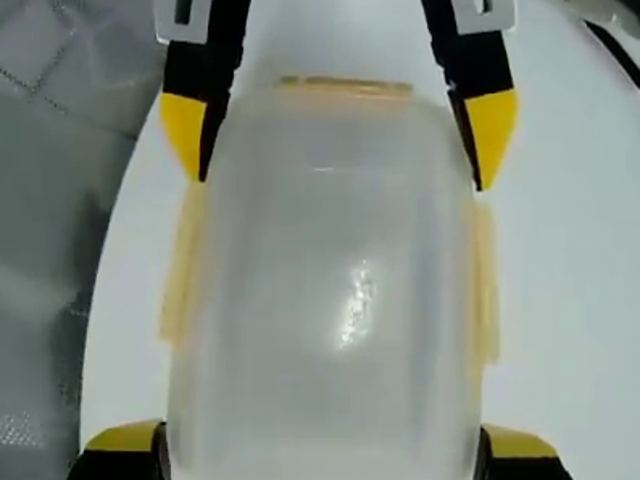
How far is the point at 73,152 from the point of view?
207 millimetres

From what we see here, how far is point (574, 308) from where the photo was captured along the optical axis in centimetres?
17.5

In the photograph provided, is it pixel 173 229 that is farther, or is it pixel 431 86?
pixel 431 86

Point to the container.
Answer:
[336, 306]

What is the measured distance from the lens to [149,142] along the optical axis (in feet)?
0.747

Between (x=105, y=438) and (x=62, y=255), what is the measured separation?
0.161 m

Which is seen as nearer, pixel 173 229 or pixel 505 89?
pixel 505 89

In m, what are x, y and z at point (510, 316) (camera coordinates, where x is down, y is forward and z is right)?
(0.042, 0.174, 0.112)

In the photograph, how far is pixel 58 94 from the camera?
0.665 ft

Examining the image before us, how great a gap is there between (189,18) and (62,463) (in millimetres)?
258

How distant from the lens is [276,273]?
0.182m

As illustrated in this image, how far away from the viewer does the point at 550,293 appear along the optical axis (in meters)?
0.179

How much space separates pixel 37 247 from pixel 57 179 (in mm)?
53

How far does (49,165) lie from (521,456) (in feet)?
1.057

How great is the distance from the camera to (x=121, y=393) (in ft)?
0.529

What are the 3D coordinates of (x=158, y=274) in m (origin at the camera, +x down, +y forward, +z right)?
(0.019, 0.188, -0.097)

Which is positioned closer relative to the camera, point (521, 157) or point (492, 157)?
point (492, 157)

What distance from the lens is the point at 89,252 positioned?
20.6 cm
